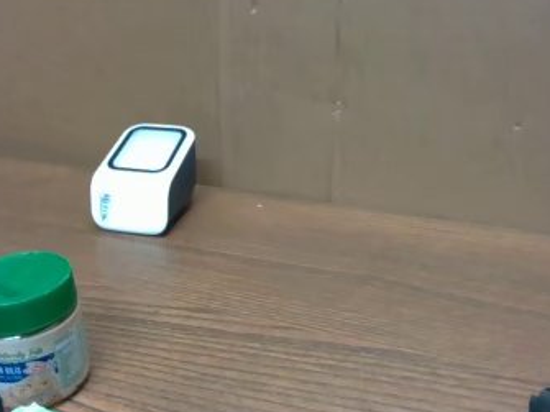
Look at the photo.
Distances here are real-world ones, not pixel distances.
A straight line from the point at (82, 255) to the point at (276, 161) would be 10.2 in long.
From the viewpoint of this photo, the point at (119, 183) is 22.1 in away.
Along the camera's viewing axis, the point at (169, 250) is 21.3 in out.
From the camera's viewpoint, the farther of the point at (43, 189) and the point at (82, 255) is the point at (43, 189).
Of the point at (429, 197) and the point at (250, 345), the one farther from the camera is the point at (429, 197).
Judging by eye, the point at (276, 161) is 26.3 in from the camera.
